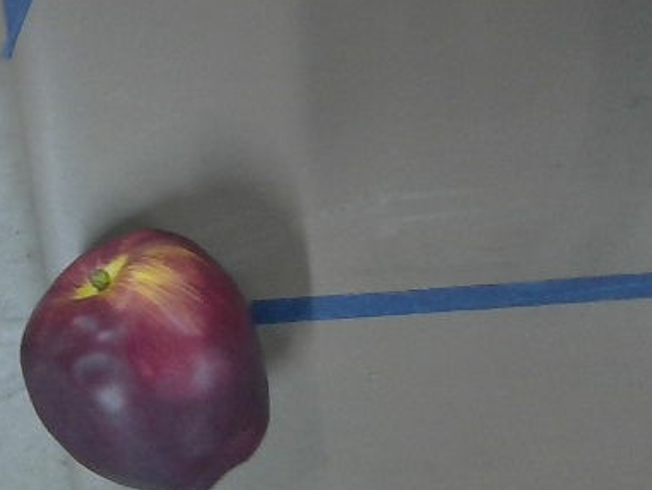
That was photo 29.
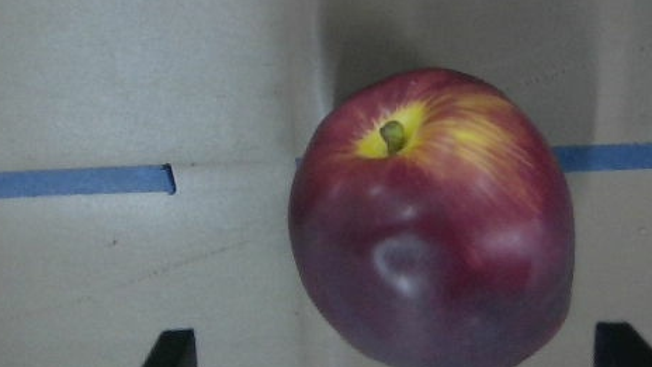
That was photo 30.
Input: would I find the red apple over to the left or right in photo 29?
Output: Left.
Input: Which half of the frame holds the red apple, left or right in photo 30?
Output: Right.
